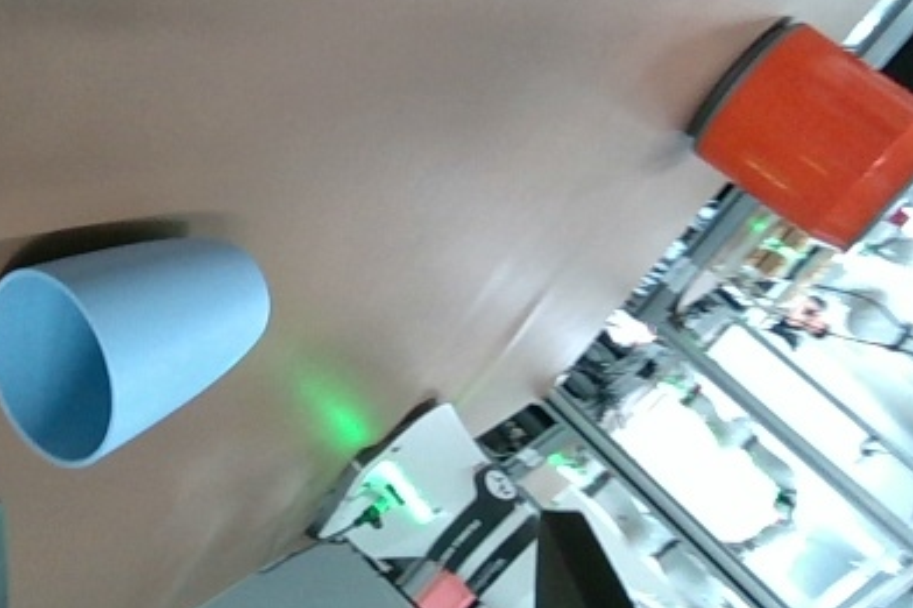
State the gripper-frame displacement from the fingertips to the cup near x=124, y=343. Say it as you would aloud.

left by seven centimetres / up by zero centimetres / forward by seventeen centimetres

